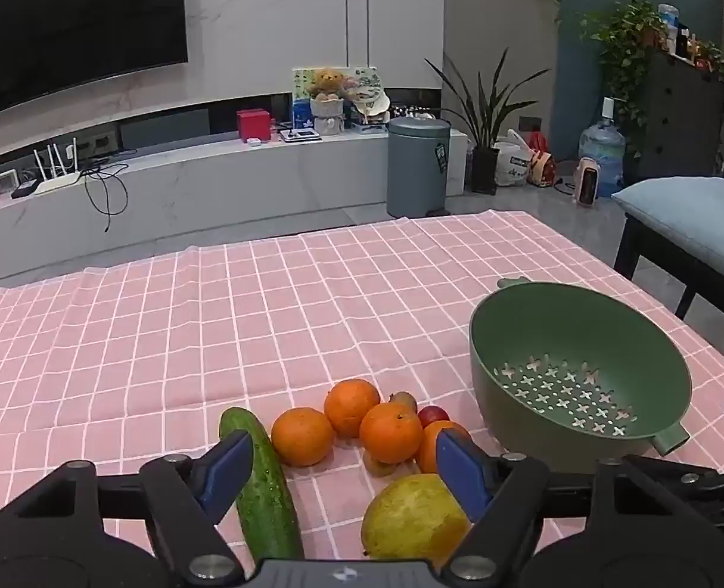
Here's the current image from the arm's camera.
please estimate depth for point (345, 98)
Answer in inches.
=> 73.9 in.
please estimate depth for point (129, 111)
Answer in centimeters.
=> 160.3 cm.
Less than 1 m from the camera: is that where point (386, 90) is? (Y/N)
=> N.
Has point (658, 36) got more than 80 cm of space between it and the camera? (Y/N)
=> Y.
